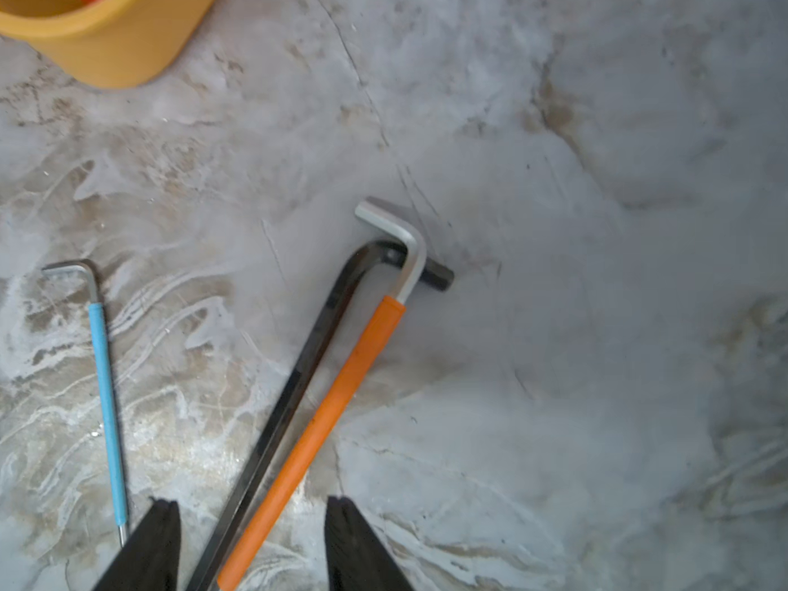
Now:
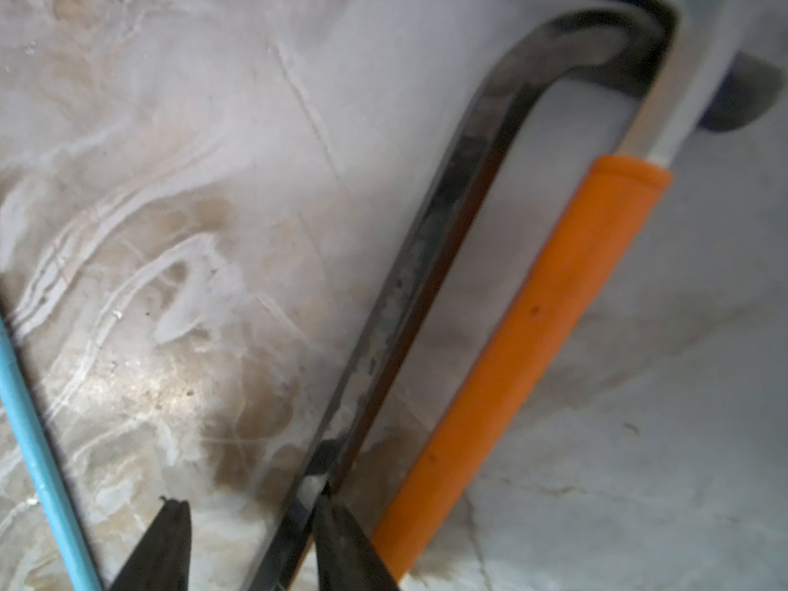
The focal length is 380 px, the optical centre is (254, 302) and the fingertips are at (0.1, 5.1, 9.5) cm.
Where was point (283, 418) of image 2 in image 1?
[245, 397]
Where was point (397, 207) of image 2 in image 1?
[310, 297]
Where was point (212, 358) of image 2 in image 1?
[213, 360]
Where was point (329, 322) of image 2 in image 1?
[274, 349]
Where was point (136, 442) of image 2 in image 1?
[164, 402]
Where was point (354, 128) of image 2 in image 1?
[293, 261]
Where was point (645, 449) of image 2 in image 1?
[420, 431]
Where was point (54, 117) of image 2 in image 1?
[155, 232]
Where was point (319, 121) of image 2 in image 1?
[278, 255]
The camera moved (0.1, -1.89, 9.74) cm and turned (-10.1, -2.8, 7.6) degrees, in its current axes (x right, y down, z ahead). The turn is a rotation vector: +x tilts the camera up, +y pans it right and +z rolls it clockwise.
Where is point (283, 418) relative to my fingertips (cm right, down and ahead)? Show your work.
Match in image 1: (245, 397)
Lens distortion: small
Without the rotation = (245, 397) rotated by (10.1, 2.8, -7.6) degrees = (271, 327)
Shift in y = 327 - 418 = -91 px
Pixels from centre = 327 - 302 = 25 px
Depth = (focal length * move down - pixels from centre * move ahead) / shift = (380 * (-1.89) - 25 * 9.74) / (-91) = (-718.2 - 243.5) / (-91) = -961.7 / (-91) = 10.6 cm
Right of the camera: about 0.8 cm
Down from the camera: about 3.0 cm
Offset = (right, down, depth) - fingertips = (0.8, 3.0, 10.6) - (0.1, 5.1, 9.5) = (0.7, -2.1, 1.1) cm
Between the fingers? no
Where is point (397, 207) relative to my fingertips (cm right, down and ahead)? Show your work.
Match in image 1: (310, 297)
Lens distortion: small
Without the rotation = (310, 297) rotated by (10.1, 2.8, -7.6) degrees = (325, 220)
Shift in x = 325 - 397 = -72 px
Pixels from centre = 325 - 254 = 71 px
Depth = (focal length * move right - pixels from centre * move ahead) / shift = (380 * 0.1 - 71 * 9.74) / (-72) = (38 - 691.54) / (-72) = -653.54 / (-72) = 9.1 cm
Right of the camera: about 3.4 cm
Down from the camera: about -2.1 cm
Offset = (right, down, depth) - fingertips = (3.4, -2.1, 9.1) - (0.1, 5.1, 9.5) = (3.3, -7.2, -0.4) cm
Between the fingers? no
